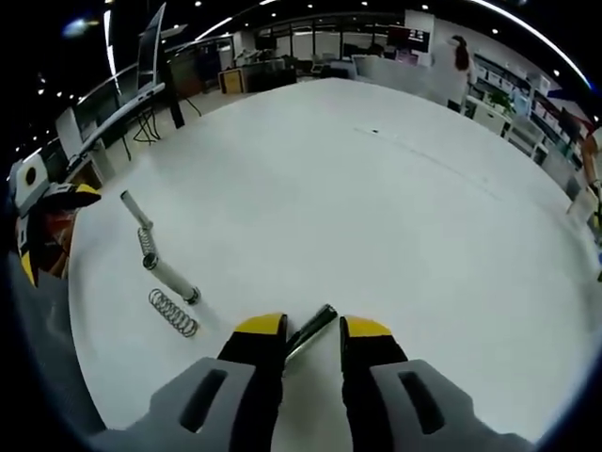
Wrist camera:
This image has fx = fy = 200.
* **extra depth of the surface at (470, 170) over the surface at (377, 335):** 16 cm
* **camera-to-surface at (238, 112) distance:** 43 cm
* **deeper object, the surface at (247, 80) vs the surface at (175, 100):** the surface at (247, 80)
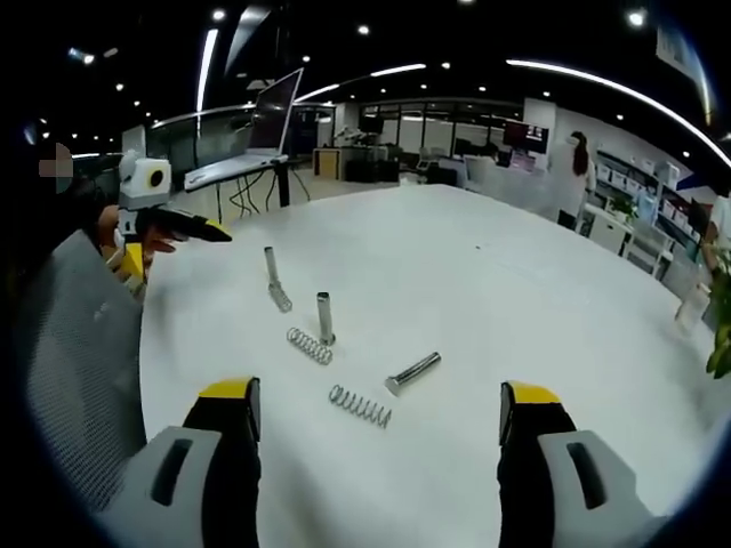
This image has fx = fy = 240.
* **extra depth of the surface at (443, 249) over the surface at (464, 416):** 27 cm
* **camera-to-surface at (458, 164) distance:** 398 cm
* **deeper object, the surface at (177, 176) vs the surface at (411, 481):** the surface at (177, 176)
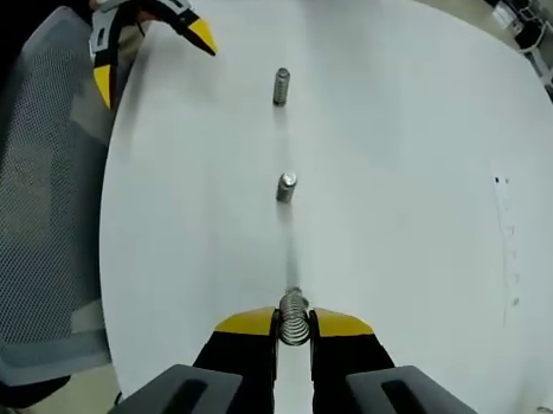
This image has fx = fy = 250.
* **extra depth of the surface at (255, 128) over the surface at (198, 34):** 7 cm
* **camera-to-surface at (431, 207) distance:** 27 cm
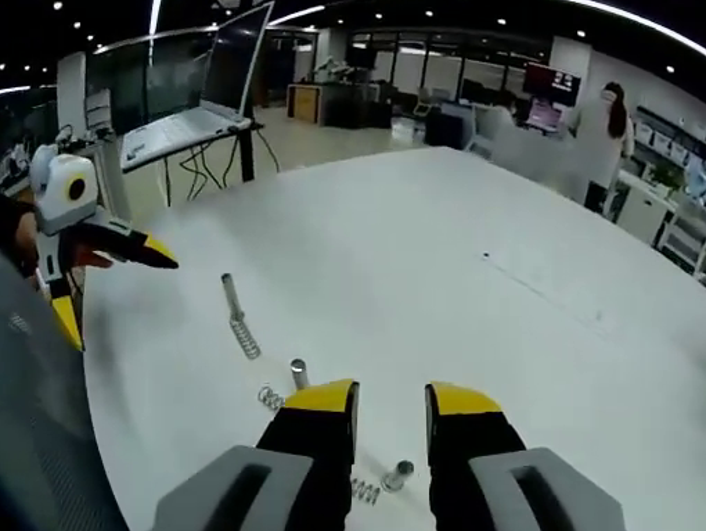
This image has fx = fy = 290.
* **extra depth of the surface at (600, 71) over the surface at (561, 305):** 228 cm
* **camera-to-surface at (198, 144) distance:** 45 cm
